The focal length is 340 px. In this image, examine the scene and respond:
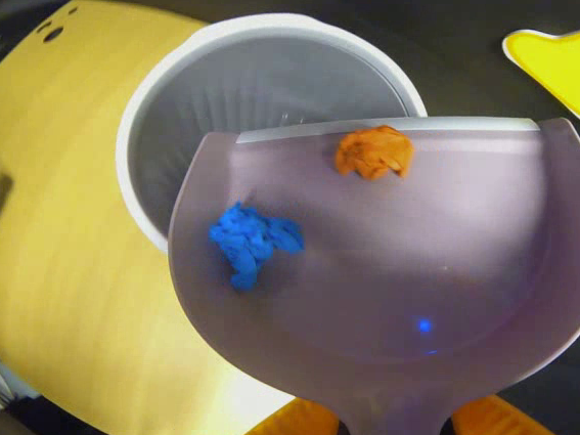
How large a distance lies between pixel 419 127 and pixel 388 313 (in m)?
0.11

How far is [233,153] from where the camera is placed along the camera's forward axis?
196 millimetres

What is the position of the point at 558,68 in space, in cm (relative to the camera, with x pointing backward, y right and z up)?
(-17.4, 20.4, 14.9)

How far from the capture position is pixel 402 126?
6.50 inches

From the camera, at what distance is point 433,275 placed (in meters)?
0.14

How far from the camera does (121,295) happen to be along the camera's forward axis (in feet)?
1.27

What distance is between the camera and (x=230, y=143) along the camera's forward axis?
19.5 cm

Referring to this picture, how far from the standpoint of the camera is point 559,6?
0.12 metres

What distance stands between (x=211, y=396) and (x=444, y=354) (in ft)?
1.18

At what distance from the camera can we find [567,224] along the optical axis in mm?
115

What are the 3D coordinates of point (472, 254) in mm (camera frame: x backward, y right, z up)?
(-140, 88, -20)

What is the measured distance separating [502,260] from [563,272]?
0.105 ft

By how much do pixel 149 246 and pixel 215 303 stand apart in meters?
0.30

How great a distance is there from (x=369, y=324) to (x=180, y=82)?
0.23m

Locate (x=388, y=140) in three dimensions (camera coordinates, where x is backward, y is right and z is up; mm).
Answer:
(-157, 48, 45)

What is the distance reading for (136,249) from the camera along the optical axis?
0.40 meters

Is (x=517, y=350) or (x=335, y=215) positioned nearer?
(x=517, y=350)

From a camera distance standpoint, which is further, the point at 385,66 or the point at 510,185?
the point at 385,66

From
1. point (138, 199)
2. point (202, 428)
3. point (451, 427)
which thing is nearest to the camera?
point (451, 427)

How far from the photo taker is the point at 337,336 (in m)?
0.15

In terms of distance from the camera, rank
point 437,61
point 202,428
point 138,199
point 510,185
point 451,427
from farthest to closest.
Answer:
point 202,428, point 437,61, point 138,199, point 510,185, point 451,427

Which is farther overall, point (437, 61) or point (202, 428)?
point (202, 428)

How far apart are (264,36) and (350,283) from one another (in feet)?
0.72
